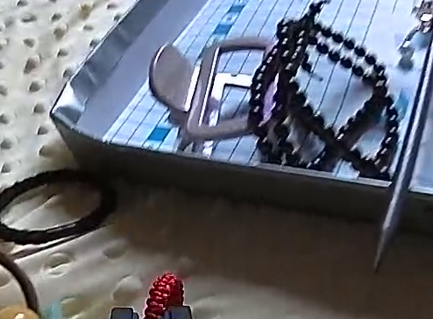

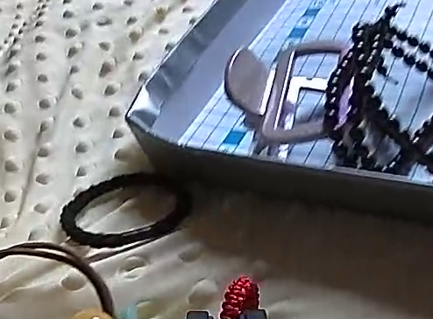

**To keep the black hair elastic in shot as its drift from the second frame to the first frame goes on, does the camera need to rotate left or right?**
left

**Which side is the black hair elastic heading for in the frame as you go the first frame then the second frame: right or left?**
right

